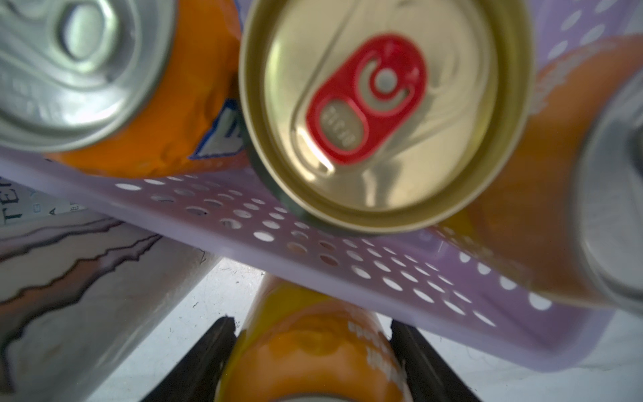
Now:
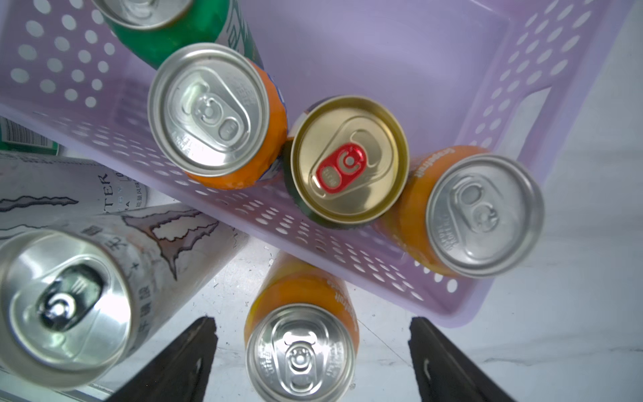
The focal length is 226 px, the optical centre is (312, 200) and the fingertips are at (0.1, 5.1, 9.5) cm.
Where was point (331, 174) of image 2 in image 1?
[341, 118]
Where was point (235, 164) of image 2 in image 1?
[118, 114]
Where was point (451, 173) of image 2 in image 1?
[633, 95]
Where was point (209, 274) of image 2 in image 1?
[145, 324]
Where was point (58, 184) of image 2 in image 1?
out of view
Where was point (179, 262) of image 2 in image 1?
[32, 342]
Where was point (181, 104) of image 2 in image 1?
out of view
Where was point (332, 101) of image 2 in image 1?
out of view
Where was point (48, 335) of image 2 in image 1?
out of view
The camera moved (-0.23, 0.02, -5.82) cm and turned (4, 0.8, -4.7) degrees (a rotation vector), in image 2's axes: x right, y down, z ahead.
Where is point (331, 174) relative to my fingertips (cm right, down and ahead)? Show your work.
In image 1: (341, 118)
Lens distortion: small
With the camera's turn undone = (341, 118) rotated by (-4, -0.8, 4.7) degrees = (343, 138)
Shift in y = 138 - 174 = -36 px
Pixels from centre = 138 - 200 = -62 px
Depth = (focal length * move down - pixels from centre * move ahead) / shift = (226 * 0.02 - (-62) * (-5.82)) / (-36) = (4.52 - 360.84) / (-36) = -356.32 / (-36) = 9.9 cm
Right of the camera = (x - centre x) * depth / focal length = (331 - 312) * 9.9 / 226 = 0.8 cm
Down from the camera = (y - centre y) * depth / focal length = (174 - 200) * 9.9 / 226 = -1.1 cm
From the fingertips = (right, down, depth) - fingertips = (0.8, -1.1, 9.9) - (0.1, 5.1, 9.5) = (0.7, -6.2, 0.4) cm
Between the fingers? no
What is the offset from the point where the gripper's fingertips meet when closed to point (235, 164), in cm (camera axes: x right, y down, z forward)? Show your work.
In image 1: (118, 114)
Lens distortion: small
With the camera's turn undone = (118, 114) rotated by (-4, -0.8, 4.7) degrees = (125, 115)
Shift in x = 125 - 235 = -110 px
Pixels from centre = 125 - 312 = -187 px
Depth = (focal length * move right - pixels from centre * move ahead) / shift = (226 * (-0.23) - (-187) * (-5.82)) / (-110) = (-51.98 - 1088.34) / (-110) = -1140.32 / (-110) = 10.4 cm
Right of the camera ~ -3.6 cm
Down from the camera ~ -1.5 cm
From the fingertips = (right, down, depth) - fingertips = (-3.6, -1.5, 10.4) - (0.1, 5.1, 9.5) = (-3.7, -6.6, 0.9) cm
Between the fingers? no
